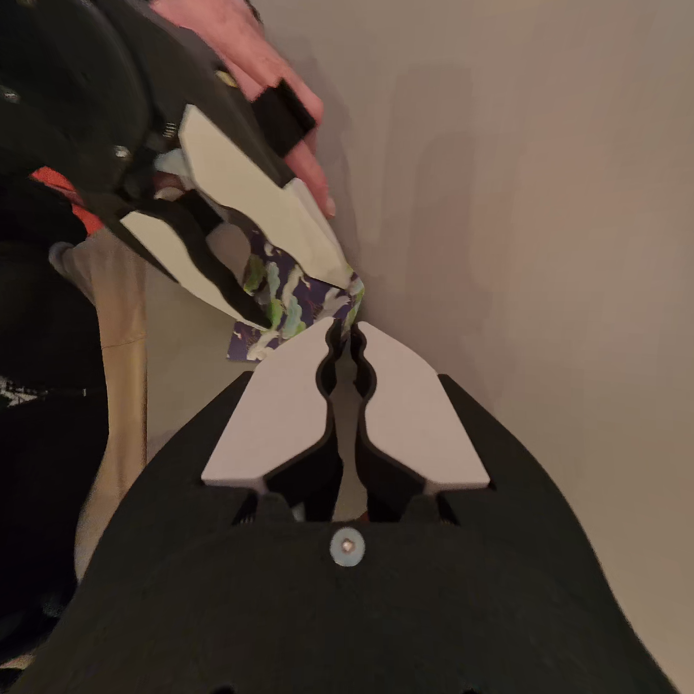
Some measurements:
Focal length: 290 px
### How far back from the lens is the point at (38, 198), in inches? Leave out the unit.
20.2

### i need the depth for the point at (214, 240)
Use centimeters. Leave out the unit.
18.8

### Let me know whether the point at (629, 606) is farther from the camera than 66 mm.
Yes.

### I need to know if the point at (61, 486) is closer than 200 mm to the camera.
No.

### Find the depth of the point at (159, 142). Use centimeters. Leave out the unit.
11.8

